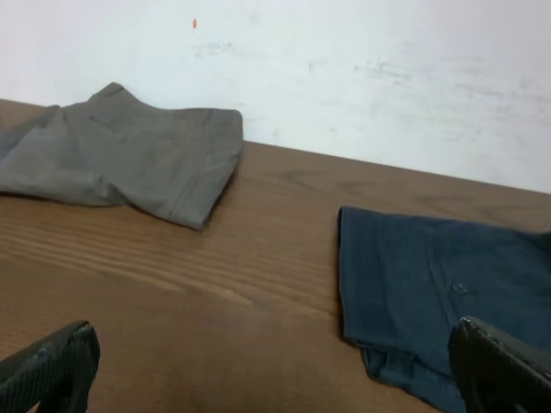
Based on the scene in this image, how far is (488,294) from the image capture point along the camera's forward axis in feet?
1.151

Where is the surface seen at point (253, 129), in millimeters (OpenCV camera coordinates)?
(-36, -126, 606)

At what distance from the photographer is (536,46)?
0.499m

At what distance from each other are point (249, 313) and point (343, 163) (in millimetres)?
351

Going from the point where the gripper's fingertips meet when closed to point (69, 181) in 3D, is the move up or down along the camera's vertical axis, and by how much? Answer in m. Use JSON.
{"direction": "up", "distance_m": 0.061}

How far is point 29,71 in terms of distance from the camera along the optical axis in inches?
23.58

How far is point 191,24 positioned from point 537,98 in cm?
51.0

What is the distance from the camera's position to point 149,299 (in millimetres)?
311

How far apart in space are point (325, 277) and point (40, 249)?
269 mm

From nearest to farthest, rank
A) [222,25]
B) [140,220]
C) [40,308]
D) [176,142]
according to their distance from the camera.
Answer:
[40,308] < [140,220] < [176,142] < [222,25]

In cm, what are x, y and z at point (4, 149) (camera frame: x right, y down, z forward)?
(-31.3, -6.6, 42.5)

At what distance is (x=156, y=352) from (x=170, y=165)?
0.242 meters

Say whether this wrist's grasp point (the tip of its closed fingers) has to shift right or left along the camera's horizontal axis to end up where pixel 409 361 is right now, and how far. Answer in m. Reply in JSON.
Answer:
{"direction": "right", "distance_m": 0.103}

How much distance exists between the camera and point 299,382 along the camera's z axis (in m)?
0.265

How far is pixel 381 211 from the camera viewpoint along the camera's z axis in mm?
486

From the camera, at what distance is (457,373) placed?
90 mm

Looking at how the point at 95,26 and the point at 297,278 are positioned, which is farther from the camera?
the point at 95,26

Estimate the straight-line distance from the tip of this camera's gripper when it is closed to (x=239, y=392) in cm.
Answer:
18.5

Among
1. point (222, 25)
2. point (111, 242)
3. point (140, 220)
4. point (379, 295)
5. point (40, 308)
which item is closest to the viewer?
point (40, 308)

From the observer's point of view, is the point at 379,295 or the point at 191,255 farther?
the point at 191,255

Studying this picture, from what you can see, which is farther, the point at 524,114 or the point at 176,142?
the point at 524,114

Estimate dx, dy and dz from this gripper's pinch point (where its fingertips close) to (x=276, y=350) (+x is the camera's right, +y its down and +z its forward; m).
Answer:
(0.002, 0.077, 0.191)

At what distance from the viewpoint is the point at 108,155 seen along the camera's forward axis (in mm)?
458

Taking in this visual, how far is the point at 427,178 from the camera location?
1.949 ft

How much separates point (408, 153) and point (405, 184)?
0.206 feet

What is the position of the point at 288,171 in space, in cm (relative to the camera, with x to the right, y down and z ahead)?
(1.9, -5.1, 54.9)

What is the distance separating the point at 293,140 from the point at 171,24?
0.817 ft
